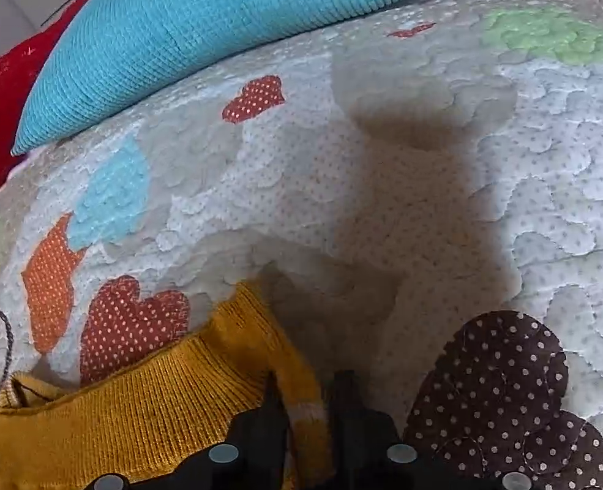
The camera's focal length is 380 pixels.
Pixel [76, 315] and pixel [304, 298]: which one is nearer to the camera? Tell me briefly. Pixel [304, 298], by the look of it.
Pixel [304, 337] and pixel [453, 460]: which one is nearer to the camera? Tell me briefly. Pixel [453, 460], by the look of it.
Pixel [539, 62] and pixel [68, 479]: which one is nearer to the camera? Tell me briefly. Pixel [68, 479], by the look of it.
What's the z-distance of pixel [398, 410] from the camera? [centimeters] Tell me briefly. Estimated at 10.9 cm.
